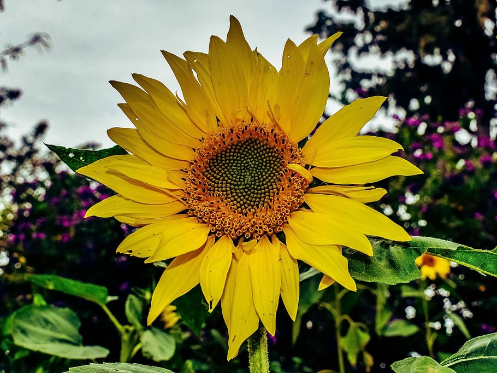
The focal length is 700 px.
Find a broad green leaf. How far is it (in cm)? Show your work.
Position in the image: (117, 368)
Endpoints: (64, 372), (173, 372)
Size in pixels = 173 - 64 = 109 px
Actual size: about 6.7 cm
Distance = focal length * actual size / size in pixels = 700 * 6.7 / 109 = 43.0 cm
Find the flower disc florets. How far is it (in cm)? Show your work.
Position in the image: (245, 180)
Endpoints: (193, 215), (296, 146)
Size in pixels = sqrt((296 - 193)^2 + (215 - 146)^2) = 124 px
Actual size: about 9.1 cm
Distance = focal length * actual size / size in pixels = 700 * 9.1 / 124 = 51.4 cm
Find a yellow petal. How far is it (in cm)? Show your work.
Position in the image: (366, 172)
Endpoints: (311, 173), (420, 169)
Size in pixels = sqrt((420 - 311)^2 + (173 - 169)^2) = 109 px
Actual size: about 7.1 cm
Distance = focal length * actual size / size in pixels = 700 * 7.1 / 109 = 45.6 cm
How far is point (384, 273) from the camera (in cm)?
42.3
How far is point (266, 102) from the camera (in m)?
0.490
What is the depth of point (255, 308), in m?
0.434
